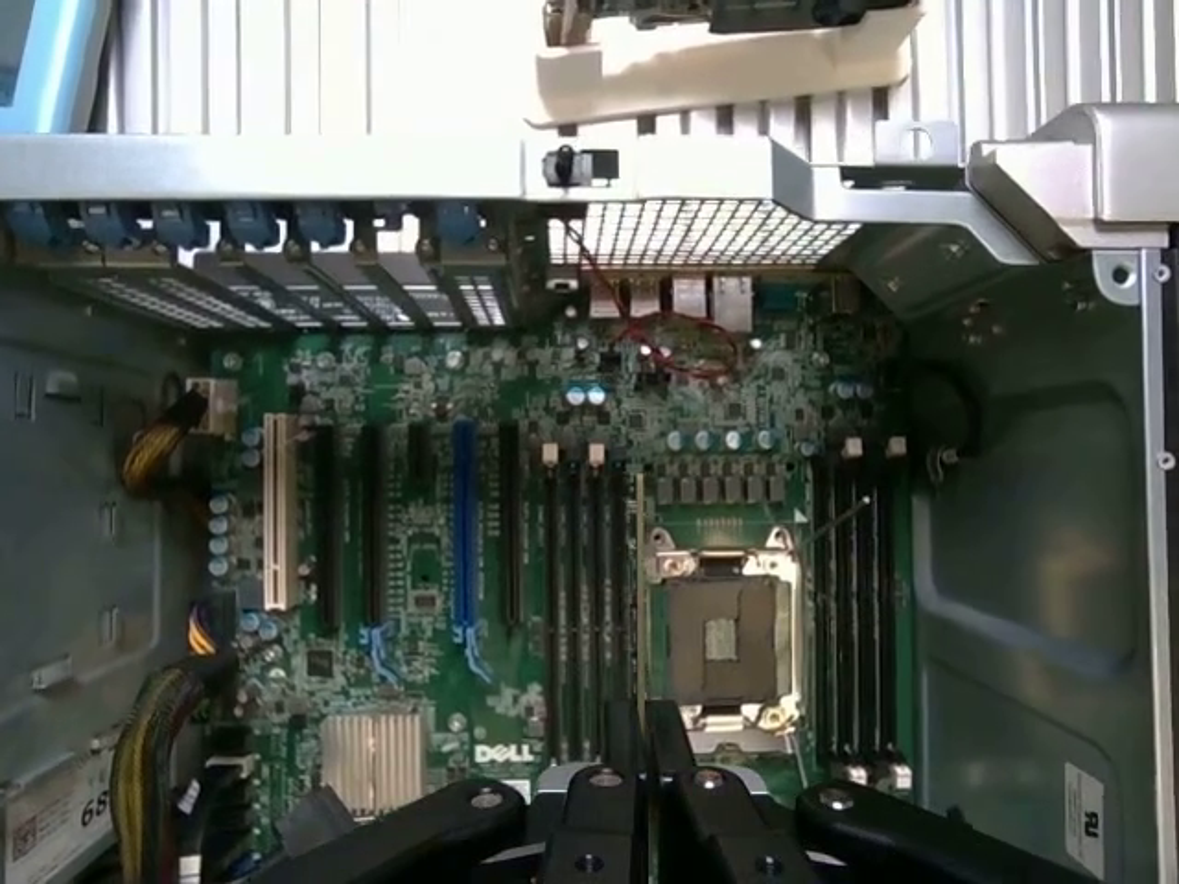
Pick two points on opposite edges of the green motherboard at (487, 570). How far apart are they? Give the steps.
Physical span: about 31.4 cm
Endpoints: (222, 596), (906, 530)
Span in pixels = sqrt((906 - 222)^2 + (596 - 530)^2) = 687 px
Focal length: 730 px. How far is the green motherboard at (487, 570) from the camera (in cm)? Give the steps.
Distance from the camera = focal length * physical span / span in pixels = 730 * 31.4 / 687 = 33.4 cm
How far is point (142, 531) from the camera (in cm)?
28.7
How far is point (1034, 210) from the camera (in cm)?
19.6
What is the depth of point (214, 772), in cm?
31.2
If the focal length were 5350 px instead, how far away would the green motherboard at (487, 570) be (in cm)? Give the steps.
Distance from the camera = focal length * physical span / span in pixels = 5350 * 31.4 / 687 = 244.5 cm
